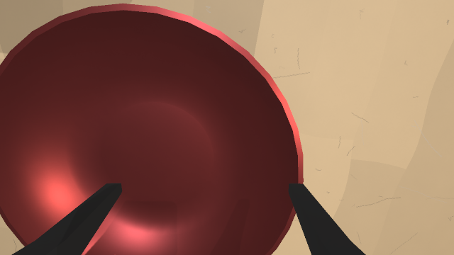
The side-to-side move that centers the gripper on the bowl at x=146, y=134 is 47 millimeters left.
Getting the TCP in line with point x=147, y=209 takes 51 millimeters left and 58 millimeters down.
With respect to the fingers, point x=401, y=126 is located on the right.
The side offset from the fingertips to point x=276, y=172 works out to 41 millimeters right.
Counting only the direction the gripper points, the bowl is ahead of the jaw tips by 69 millimeters.
